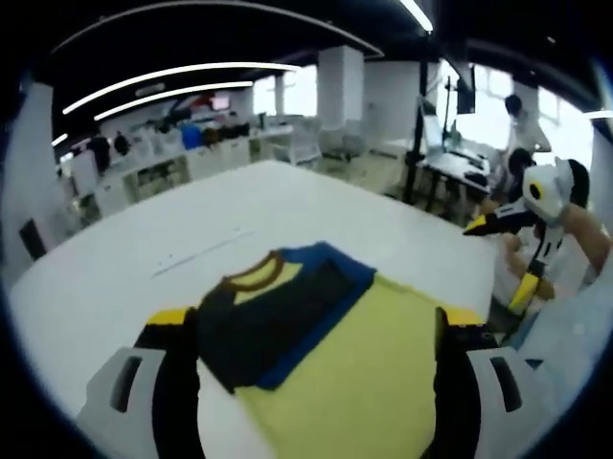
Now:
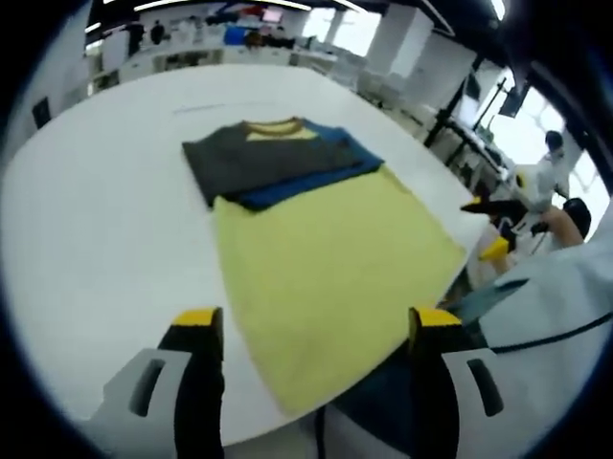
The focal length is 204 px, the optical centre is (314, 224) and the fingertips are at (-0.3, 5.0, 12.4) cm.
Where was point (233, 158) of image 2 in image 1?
[230, 337]
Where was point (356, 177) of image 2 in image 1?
[354, 305]
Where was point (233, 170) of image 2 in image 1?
[235, 353]
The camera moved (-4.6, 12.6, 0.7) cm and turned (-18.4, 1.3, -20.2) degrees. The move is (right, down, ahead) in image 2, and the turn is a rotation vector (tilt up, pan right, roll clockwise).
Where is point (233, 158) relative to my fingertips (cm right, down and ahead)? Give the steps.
In image 1: (230, 337)
Lens distortion: too large to triangulate
Estimated depth ≈ 27.1 cm
Right of the camera ≈ -11.9 cm
Down from the camera ≈ -9.7 cm
From the fingertips = (right, down, depth) − fingertips = (-11.9, -9.7, 27.1) − (-0.3, 5.0, 12.4) = (-11.6, -14.7, 14.7) cm
Would the fingertips close on that exact spot? no
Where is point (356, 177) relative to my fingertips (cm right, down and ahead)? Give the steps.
In image 1: (354, 305)
Lens distortion: too large to triangulate
Estimated depth ≈ 34.3 cm
Right of the camera ≈ 7.4 cm
Down from the camera ≈ -8.1 cm
From the fingertips = (right, down, depth) − fingertips = (7.4, -8.1, 34.3) − (-0.3, 5.0, 12.4) = (7.7, -13.1, 21.9) cm
Would the fingertips close on that exact spot? no
